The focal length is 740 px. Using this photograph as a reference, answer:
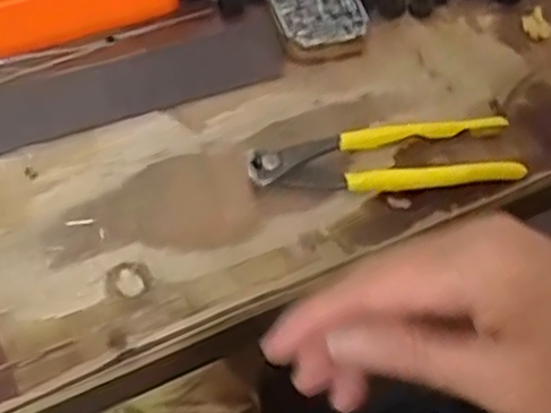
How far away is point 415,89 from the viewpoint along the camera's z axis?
500 millimetres

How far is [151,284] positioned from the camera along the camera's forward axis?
1.350 feet

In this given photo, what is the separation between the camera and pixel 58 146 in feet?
1.536

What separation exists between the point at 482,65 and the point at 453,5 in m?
0.064

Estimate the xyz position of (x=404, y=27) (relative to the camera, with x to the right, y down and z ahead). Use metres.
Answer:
(0.093, -0.129, 0.537)

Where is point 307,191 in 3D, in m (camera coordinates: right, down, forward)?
(0.019, -0.009, 0.450)

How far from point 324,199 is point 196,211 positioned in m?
0.077

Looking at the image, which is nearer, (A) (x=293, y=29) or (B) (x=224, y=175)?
(B) (x=224, y=175)

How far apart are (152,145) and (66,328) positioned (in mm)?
130

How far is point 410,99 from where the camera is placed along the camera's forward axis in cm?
49.5

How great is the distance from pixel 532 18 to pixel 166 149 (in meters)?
0.282

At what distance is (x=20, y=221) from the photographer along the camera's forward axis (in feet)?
1.422

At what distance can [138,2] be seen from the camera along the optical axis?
0.526 meters

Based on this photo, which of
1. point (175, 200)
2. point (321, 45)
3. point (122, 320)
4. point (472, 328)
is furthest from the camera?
point (321, 45)

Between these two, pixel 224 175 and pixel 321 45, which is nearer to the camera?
pixel 224 175

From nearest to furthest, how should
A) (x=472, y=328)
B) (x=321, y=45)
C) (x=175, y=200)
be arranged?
1. (x=472, y=328)
2. (x=175, y=200)
3. (x=321, y=45)

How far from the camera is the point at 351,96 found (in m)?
0.497

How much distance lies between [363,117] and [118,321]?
207 mm

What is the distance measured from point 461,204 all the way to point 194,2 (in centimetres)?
24.4

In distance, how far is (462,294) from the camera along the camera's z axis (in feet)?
0.813

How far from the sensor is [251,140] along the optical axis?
470 mm

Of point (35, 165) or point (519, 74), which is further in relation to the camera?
point (519, 74)

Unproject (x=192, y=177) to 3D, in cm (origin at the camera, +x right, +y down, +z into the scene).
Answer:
(-5.1, -1.8, 45.8)
